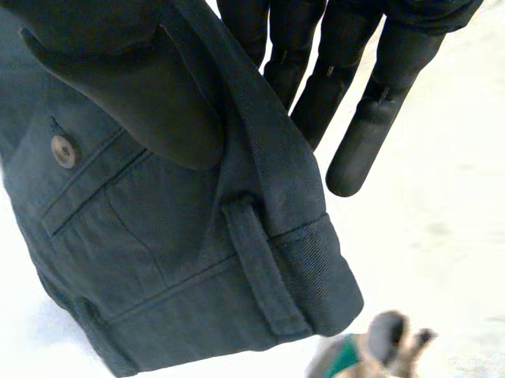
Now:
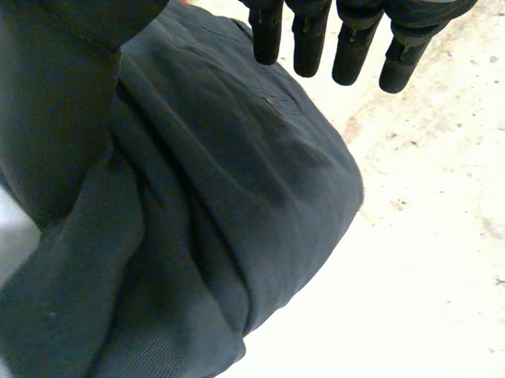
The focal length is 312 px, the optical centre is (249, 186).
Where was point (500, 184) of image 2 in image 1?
[434, 168]
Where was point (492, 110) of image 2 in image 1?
[447, 99]
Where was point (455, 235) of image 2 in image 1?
[389, 204]
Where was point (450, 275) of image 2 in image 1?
[378, 234]
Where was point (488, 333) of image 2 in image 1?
[393, 282]
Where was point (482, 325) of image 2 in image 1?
[391, 276]
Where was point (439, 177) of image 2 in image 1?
[388, 152]
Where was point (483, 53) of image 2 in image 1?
[454, 40]
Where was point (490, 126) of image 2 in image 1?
[441, 114]
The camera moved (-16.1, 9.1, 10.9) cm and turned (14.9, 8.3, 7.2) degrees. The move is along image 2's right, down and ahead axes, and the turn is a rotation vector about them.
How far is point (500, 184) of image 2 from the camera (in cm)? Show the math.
Same point in image 1: (434, 168)
Lens distortion: small
Without the rotation = (434, 168) rotated by (-14.9, -8.3, -7.2) degrees = (380, 229)
Disparity in x = 380 − 500 = -120 px
Pixels from centre = 380 − 249 = 131 px
Depth = (focal length × move right − pixels from centre × move ahead) ÷ disparity = (312 × (-16.1) − 131 × 10.9) ÷ (-120) = (-5023.2 − 1427.9) ÷ (-120) = -6451.1 ÷ (-120) = 53.8 cm
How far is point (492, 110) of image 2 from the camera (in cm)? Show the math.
Same point in image 1: (447, 99)
Lens distortion: small
Without the rotation = (447, 99) rotated by (-14.9, -8.3, -7.2) degrees = (376, 167)
Disparity in x = 376 − 492 = -116 px
Pixels from centre = 376 − 249 = 127 px
Depth = (focal length × move right − pixels from centre × move ahead) ÷ disparity = (312 × (-16.1) − 127 × 10.9) ÷ (-116) = (-5023.2 − 1384.3) ÷ (-116) = -6407.5 ÷ (-116) = 55.2 cm
